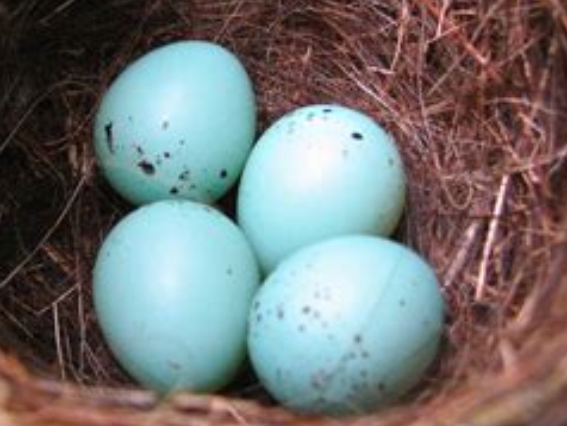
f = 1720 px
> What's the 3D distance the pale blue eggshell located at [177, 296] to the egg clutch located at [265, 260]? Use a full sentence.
The egg clutch located at [265, 260] lies at a distance from the pale blue eggshell located at [177, 296] of about 1.3cm.
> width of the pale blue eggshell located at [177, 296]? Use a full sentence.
The pale blue eggshell located at [177, 296] measures 1.5cm across.
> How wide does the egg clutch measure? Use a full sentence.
The true width of the egg clutch is 3.3cm.
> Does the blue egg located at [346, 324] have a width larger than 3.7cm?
No
